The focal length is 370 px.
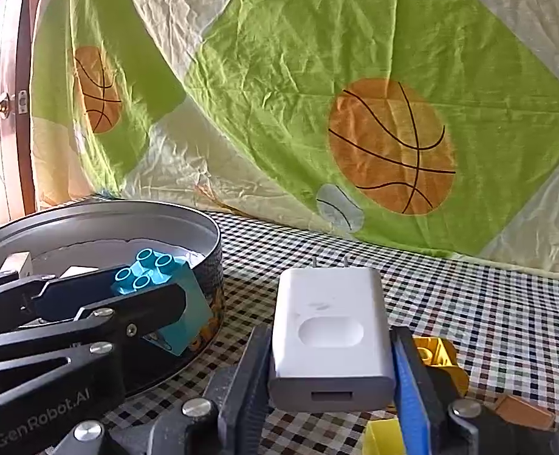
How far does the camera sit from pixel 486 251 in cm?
40.5

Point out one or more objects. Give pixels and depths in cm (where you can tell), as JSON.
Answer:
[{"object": "white USB charger", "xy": [330, 337], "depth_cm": 10.7}, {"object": "tin", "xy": [203, 258]}]

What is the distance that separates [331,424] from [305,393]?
126 mm

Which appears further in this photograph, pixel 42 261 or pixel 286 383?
pixel 42 261

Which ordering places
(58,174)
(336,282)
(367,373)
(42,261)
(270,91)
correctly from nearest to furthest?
(367,373) → (336,282) → (42,261) → (270,91) → (58,174)

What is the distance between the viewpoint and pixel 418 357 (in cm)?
9.4

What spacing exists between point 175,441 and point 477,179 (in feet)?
1.338

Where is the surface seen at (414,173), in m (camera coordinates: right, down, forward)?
(0.154, -0.063, 0.406)

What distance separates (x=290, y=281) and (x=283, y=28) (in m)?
0.387

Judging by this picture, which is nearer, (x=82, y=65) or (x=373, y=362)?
(x=373, y=362)

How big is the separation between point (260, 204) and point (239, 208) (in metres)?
0.037

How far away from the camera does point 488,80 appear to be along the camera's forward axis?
332mm

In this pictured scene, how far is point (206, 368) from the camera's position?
0.249 metres

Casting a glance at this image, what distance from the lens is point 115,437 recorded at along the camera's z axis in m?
0.070

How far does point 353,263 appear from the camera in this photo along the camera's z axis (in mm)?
417

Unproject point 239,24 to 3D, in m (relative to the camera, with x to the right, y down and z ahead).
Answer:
(-0.059, -0.266, 0.439)

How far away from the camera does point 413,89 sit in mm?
372

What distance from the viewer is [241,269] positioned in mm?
403
